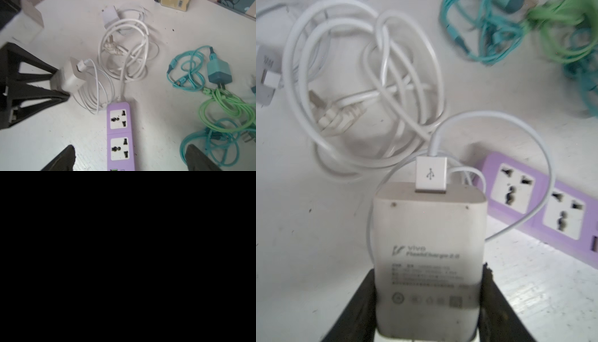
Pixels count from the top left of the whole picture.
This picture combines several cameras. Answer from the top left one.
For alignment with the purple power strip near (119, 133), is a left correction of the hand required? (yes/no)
yes
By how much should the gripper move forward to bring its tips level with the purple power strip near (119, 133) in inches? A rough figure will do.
The forward offset of the purple power strip near (119, 133) from the gripper's fingertips along the gripper's pointing direction is 4 in.
